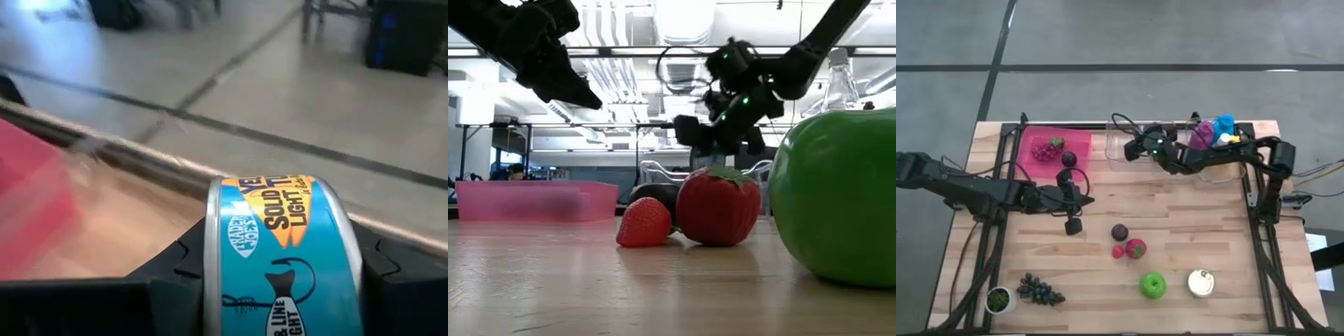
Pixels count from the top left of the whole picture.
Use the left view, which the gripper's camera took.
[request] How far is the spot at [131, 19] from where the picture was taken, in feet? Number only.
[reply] 10.3
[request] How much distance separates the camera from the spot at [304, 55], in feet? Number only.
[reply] 8.2
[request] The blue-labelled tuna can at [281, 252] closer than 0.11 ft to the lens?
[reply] no
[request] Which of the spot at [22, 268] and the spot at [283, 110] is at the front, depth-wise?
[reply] spot at [22, 268]
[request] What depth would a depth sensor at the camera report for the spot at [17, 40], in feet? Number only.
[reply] 10.4
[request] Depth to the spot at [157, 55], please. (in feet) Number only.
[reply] 8.8
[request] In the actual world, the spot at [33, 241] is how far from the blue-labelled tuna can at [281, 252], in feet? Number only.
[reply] 0.8
